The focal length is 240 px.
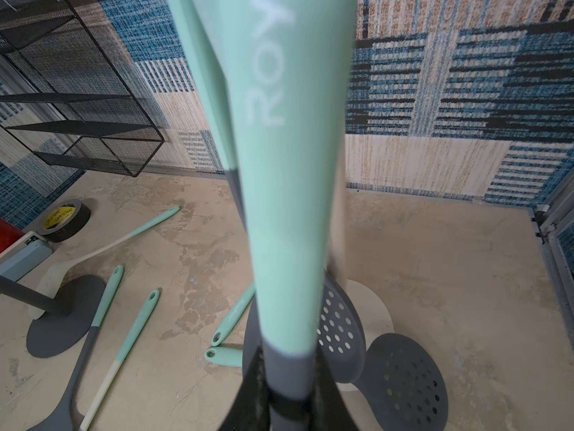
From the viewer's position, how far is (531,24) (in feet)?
0.887

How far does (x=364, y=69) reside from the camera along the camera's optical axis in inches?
14.30

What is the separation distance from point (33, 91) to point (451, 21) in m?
0.960

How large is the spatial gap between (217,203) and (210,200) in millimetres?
26

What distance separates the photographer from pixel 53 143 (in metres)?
0.741

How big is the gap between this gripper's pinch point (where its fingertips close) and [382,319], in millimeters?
297

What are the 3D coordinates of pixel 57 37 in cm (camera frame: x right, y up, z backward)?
(-48.4, 35.0, -50.9)

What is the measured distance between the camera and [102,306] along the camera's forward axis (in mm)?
440

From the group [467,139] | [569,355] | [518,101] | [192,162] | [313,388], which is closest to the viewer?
[313,388]

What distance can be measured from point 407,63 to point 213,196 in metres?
0.450

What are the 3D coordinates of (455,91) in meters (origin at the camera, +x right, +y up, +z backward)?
(0.241, 0.165, -0.343)

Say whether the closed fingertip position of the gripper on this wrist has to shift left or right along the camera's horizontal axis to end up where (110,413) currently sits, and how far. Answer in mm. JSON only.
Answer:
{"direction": "left", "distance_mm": 251}

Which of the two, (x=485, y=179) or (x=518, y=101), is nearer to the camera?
(x=518, y=101)

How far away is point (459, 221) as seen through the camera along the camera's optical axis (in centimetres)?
41.4

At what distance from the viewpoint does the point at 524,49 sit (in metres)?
0.287

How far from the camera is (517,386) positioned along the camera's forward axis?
277mm

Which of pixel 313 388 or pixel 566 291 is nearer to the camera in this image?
pixel 313 388

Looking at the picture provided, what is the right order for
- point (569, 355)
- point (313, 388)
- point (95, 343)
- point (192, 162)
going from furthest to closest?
1. point (192, 162)
2. point (95, 343)
3. point (569, 355)
4. point (313, 388)

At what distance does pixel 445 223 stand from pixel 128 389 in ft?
1.833

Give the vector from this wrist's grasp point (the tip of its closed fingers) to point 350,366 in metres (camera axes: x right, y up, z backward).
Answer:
(0.053, -0.071, -0.112)

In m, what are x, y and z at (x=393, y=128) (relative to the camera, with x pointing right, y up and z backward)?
(0.183, 0.140, -0.413)

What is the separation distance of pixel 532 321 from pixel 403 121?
31.2 centimetres

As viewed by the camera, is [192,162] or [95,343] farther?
[192,162]

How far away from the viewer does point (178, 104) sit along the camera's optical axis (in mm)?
540

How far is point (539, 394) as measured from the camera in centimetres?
27.0

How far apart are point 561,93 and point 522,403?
352 millimetres

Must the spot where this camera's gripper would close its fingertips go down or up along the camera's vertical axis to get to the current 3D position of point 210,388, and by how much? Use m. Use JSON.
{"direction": "down", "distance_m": 0.174}
